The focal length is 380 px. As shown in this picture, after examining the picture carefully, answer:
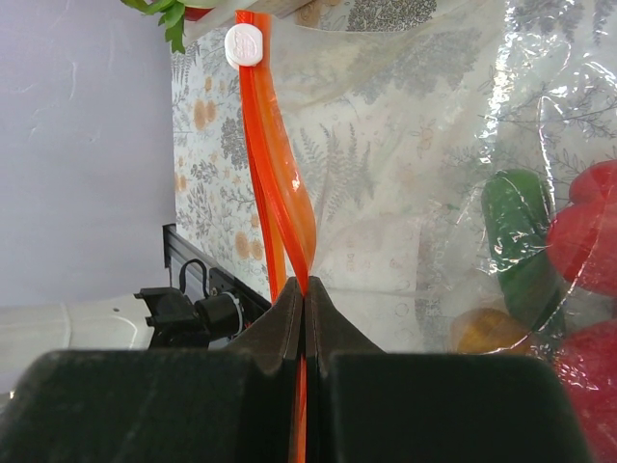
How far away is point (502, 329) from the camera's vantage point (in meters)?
0.262

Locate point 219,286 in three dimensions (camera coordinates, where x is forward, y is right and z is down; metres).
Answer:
(0.604, -0.143, 0.082)

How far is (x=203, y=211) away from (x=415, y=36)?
44.4cm

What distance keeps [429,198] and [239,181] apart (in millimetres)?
299

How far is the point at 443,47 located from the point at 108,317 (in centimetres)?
42.2

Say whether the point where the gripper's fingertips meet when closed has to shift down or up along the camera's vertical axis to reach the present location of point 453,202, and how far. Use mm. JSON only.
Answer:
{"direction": "up", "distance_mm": 44}

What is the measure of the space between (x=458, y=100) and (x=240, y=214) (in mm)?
340

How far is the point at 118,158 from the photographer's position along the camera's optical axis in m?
0.685

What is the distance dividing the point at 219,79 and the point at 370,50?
0.279 m

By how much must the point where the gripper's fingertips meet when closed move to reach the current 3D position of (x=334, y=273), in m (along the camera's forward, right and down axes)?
(0.241, 0.027, 0.020)

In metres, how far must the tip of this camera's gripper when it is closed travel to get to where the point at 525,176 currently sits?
0.171

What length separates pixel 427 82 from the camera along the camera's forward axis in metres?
0.278

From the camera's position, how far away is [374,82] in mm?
315

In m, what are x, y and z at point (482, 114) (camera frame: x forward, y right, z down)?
(0.250, 0.116, -0.081)

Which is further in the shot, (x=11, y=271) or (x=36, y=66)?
(x=11, y=271)

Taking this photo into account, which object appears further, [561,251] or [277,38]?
[277,38]

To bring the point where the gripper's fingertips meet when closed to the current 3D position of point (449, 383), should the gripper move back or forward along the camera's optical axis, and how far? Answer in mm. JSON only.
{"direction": "back", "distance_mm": 117}

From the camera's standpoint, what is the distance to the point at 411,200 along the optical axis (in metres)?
0.304

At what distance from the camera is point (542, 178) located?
22.8 cm

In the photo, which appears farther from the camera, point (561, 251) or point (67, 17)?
point (67, 17)

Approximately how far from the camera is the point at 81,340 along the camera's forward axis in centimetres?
39.7

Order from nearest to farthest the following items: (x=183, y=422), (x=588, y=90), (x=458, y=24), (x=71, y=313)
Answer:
(x=183, y=422), (x=588, y=90), (x=458, y=24), (x=71, y=313)

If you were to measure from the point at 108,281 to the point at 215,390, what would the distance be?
2.667 feet

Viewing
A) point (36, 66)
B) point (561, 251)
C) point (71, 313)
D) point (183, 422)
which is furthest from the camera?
point (36, 66)

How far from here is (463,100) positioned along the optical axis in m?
0.259

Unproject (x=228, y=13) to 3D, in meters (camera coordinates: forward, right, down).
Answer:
(0.282, -0.060, -0.166)

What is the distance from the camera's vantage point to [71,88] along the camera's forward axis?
1.999 feet
